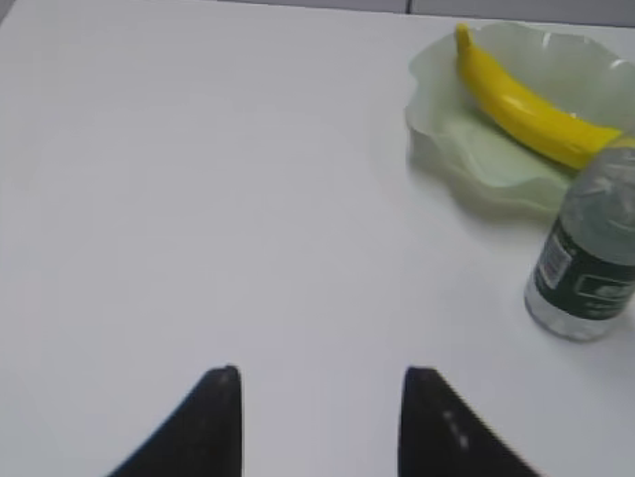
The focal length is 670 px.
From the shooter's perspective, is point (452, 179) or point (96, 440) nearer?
point (96, 440)

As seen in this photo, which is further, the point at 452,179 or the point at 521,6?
the point at 521,6

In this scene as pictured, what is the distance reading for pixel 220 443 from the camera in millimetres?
96

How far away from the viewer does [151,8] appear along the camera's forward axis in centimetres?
67.1

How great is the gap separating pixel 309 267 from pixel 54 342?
0.17 m

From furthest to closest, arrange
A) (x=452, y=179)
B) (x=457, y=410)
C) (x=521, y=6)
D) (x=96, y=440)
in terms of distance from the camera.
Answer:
1. (x=521, y=6)
2. (x=452, y=179)
3. (x=96, y=440)
4. (x=457, y=410)

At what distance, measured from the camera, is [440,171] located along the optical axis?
1.754ft

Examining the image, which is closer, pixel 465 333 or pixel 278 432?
pixel 278 432

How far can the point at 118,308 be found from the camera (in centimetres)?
42.1

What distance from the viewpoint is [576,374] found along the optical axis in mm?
415

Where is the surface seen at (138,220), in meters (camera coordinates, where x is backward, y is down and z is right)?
(-0.473, -0.013, -0.126)

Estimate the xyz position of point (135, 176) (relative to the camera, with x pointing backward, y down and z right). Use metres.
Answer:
(-0.504, -0.046, -0.136)

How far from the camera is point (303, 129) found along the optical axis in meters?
0.56

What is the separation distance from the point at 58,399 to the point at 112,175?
0.19m

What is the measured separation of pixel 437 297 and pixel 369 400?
0.09m

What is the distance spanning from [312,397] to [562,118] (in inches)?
11.89

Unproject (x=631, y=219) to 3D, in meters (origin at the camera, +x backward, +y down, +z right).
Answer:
(-0.358, -0.010, 0.164)

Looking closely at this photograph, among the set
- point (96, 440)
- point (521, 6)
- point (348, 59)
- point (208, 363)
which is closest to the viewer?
point (96, 440)

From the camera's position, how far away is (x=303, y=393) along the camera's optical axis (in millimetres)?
390

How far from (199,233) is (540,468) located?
0.26 m

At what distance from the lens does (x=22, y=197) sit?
0.48 meters

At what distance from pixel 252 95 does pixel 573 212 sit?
307 mm

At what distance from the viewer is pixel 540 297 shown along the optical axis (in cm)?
42.2
